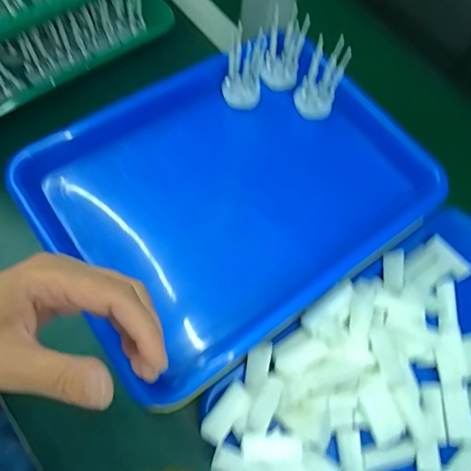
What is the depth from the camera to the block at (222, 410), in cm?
31.5
